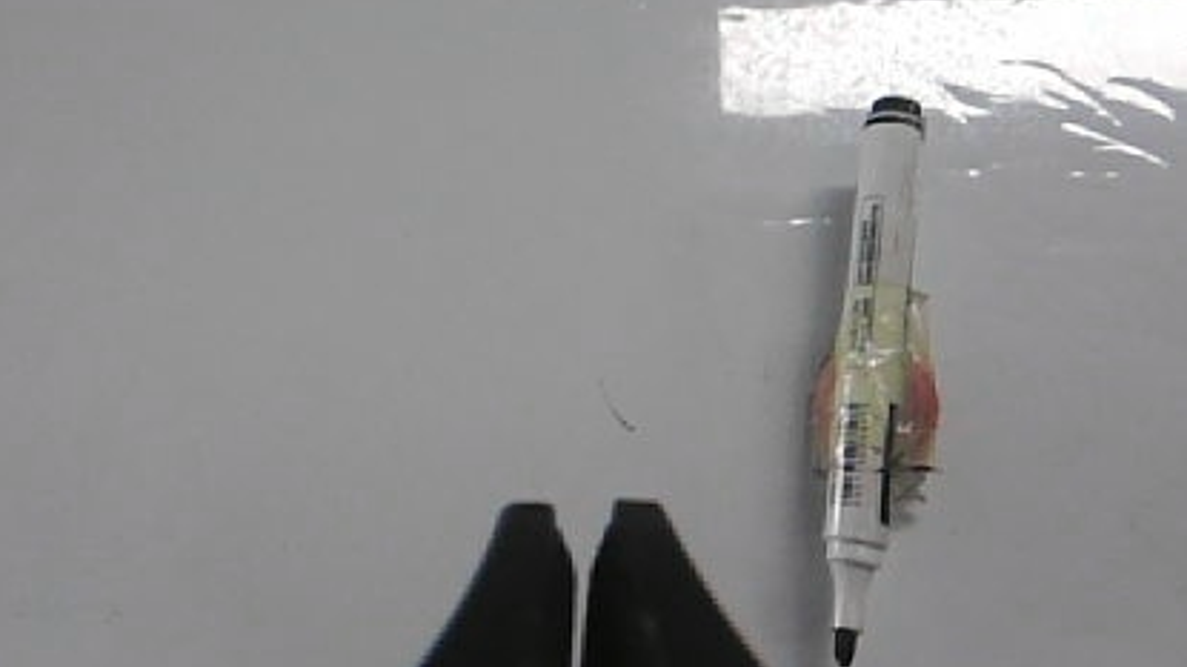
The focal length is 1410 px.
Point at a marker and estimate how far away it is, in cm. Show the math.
Position in the image: (876, 304)
Endpoints: (850, 663), (891, 97)
Apparent size = √((891 - 850)² + (663 - 97)²) = 567 px
True size ≈ 13.6 cm
Depth = focal length × true size / apparent size = 1410 × 13.6 / 567 = 33.8 cm
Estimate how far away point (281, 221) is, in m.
0.38
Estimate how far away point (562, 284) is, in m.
0.37
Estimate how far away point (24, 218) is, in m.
0.38
